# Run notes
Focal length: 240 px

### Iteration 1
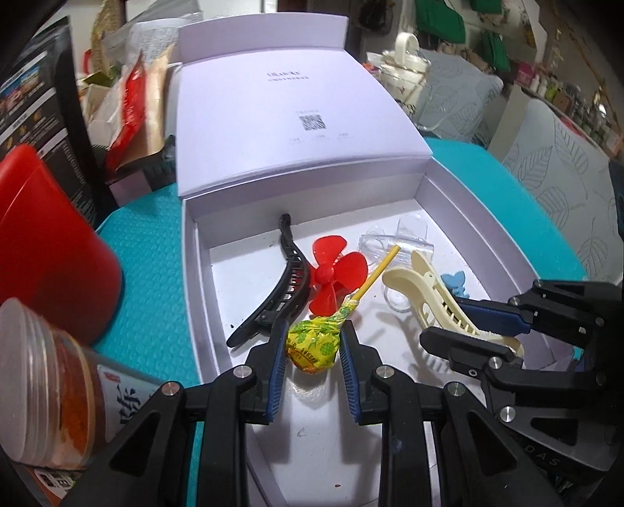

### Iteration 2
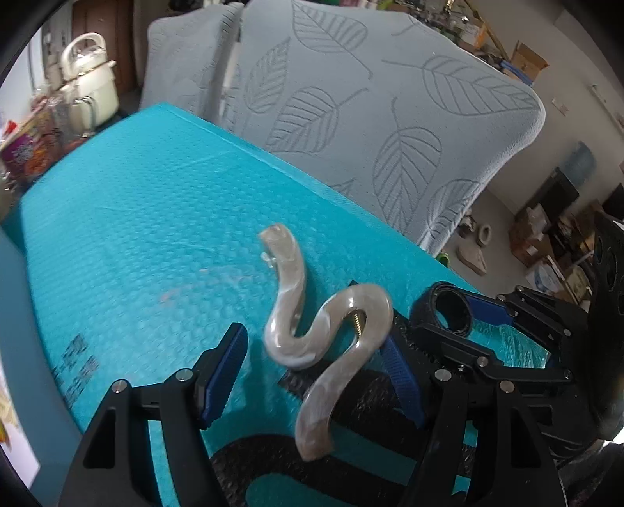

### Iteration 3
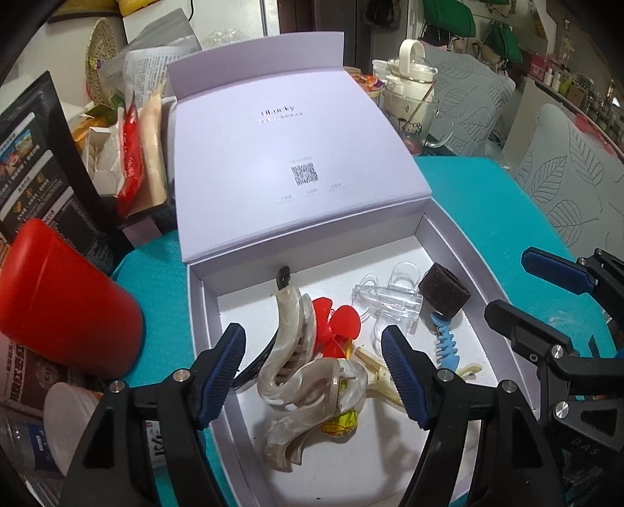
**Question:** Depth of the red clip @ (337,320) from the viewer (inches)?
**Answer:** 6.1

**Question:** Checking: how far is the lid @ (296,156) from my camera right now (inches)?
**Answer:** 7.5

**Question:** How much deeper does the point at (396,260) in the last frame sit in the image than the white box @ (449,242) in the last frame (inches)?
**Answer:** 1.2

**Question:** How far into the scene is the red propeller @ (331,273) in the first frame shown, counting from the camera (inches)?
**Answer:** 5.6

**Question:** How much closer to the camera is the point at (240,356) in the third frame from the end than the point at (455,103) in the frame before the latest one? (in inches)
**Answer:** 2.3

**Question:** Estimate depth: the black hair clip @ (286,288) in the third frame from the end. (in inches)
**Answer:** 5.9

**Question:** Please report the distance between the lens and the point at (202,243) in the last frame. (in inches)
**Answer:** 6.5

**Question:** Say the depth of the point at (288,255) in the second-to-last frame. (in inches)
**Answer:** 5.0

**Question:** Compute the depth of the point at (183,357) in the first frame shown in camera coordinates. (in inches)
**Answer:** 5.3

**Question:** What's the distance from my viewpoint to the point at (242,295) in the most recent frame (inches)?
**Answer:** 8.2

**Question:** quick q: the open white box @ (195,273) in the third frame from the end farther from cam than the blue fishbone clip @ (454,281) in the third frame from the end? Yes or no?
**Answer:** No.

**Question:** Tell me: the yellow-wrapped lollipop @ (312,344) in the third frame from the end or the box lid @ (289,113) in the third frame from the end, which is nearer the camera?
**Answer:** yellow-wrapped lollipop

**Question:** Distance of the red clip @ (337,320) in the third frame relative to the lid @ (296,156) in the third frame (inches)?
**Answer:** 5.4

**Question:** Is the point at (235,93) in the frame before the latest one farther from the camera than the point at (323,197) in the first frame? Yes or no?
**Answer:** Yes.

